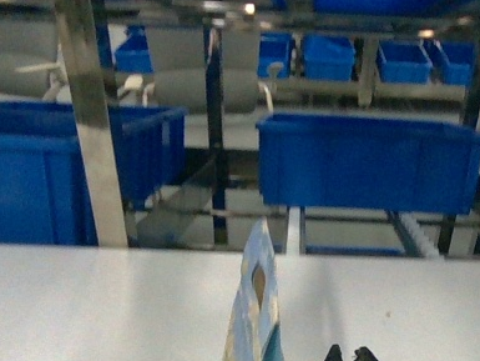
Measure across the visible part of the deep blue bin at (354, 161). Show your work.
Physical size ≈ 43.6 cm
Edge pixels: (259, 157), (477, 168)
Size in the image = √((477 − 259)² + (168 − 157)²) = 218 px
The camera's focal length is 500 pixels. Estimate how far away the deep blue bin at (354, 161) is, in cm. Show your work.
Distance from the camera = focal length × physical size / size in the image = 500 × 43.6 / 218 = 100.0 cm
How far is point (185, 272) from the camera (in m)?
0.594
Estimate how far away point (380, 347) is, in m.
0.498
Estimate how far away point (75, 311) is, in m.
0.529
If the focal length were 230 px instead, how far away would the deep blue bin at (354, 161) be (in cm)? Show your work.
Distance from the camera = focal length × physical size / size in the image = 230 × 43.6 / 218 = 46.0 cm
